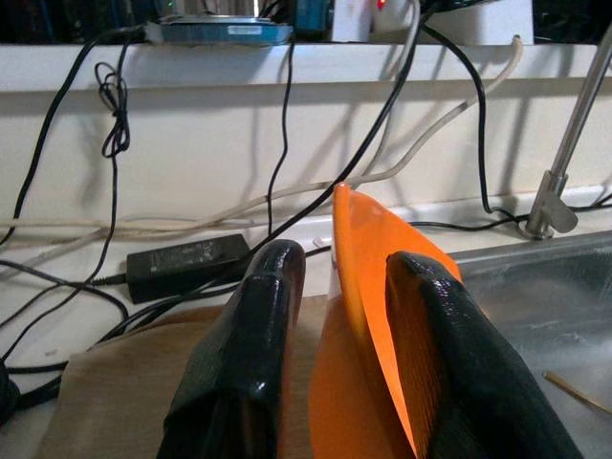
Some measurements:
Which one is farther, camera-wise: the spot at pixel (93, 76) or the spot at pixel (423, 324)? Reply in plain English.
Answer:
As for the spot at pixel (93, 76) and the spot at pixel (423, 324), the farther away is the spot at pixel (93, 76).
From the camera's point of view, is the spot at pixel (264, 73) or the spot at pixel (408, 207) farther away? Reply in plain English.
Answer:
Comparing how far the spot at pixel (408, 207) and the spot at pixel (264, 73) are from the camera, the farther is the spot at pixel (408, 207).
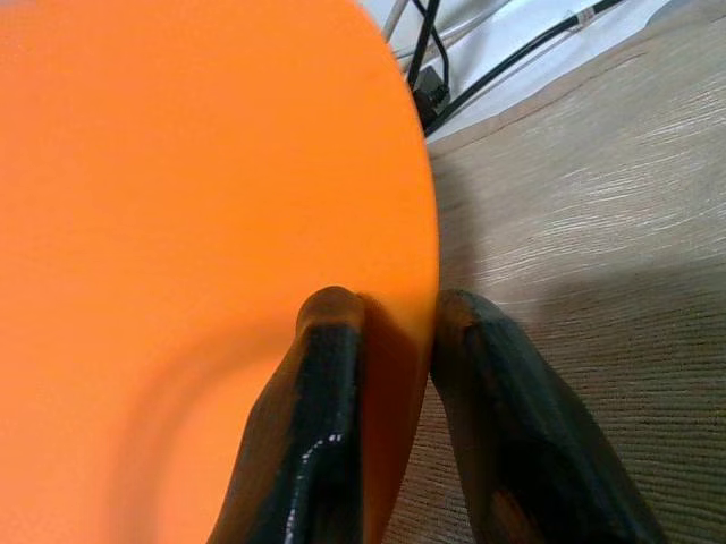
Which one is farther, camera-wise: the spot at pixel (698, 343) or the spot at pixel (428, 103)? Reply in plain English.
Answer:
As for the spot at pixel (698, 343) and the spot at pixel (428, 103), the farther away is the spot at pixel (428, 103).
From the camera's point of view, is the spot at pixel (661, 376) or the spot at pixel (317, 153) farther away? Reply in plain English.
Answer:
Comparing how far the spot at pixel (317, 153) and the spot at pixel (661, 376) are from the camera, the farther is the spot at pixel (317, 153).
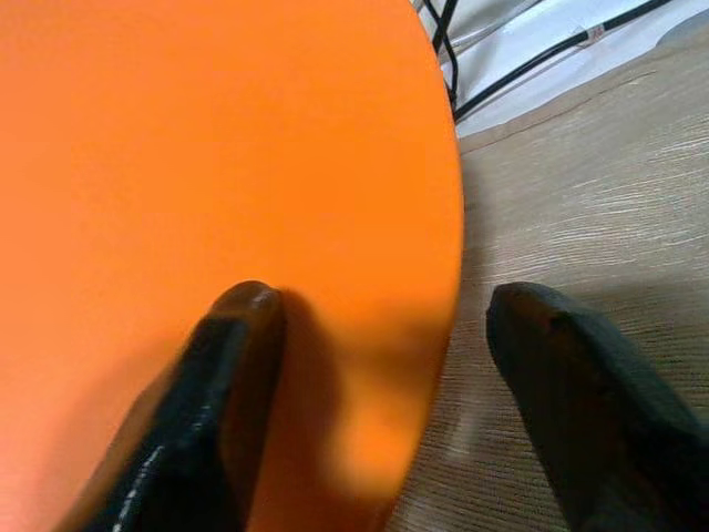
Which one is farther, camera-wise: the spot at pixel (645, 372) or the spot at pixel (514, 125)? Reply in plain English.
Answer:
As for the spot at pixel (645, 372) and the spot at pixel (514, 125), the farther away is the spot at pixel (514, 125).
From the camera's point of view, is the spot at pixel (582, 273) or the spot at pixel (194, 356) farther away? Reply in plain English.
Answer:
Comparing how far the spot at pixel (194, 356) and the spot at pixel (582, 273) are from the camera, the farther is the spot at pixel (582, 273).
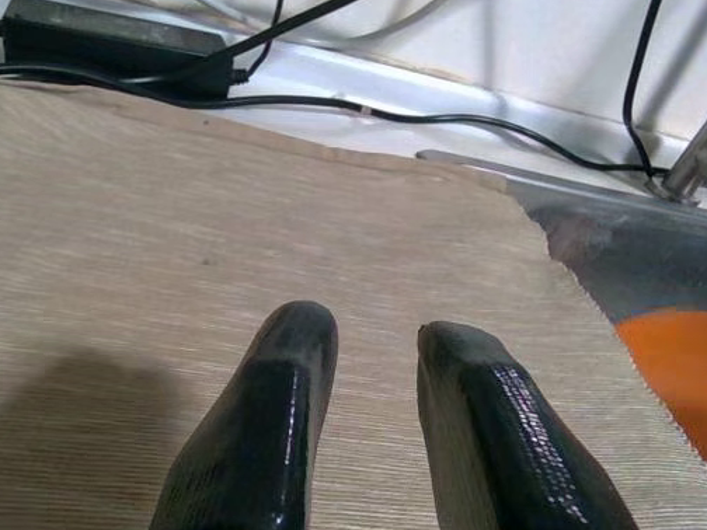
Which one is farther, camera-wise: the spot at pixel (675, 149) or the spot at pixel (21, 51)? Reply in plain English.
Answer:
As for the spot at pixel (675, 149) and the spot at pixel (21, 51), the farther away is the spot at pixel (675, 149).
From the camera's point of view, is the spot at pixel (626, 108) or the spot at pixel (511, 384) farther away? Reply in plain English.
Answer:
Comparing how far the spot at pixel (511, 384) and the spot at pixel (626, 108) are from the camera, the farther is the spot at pixel (626, 108).
